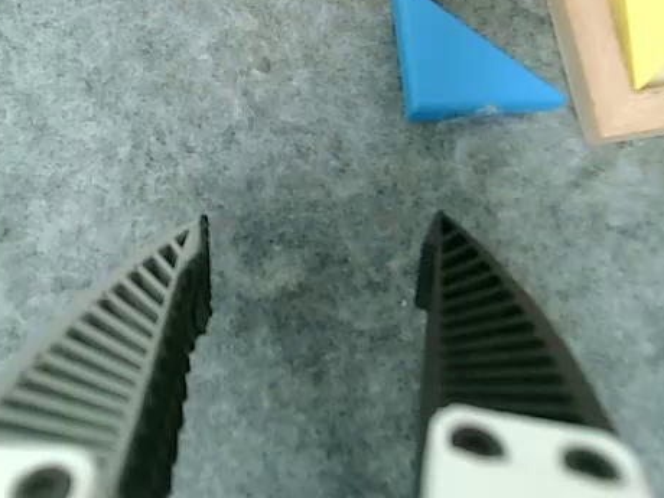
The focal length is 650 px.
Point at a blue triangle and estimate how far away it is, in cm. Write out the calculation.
Location: (448, 71)
Edge pixels: (421, 120), (482, 36)
Apparent size = √((482 - 421)² + (120 - 36)²) = 104 px
True size ≈ 2.4 cm
Distance = focal length · true size / apparent size = 650 · 2.4 / 104 = 15.0 cm
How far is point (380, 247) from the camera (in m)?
0.147
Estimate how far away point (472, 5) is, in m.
0.160
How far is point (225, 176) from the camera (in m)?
0.152
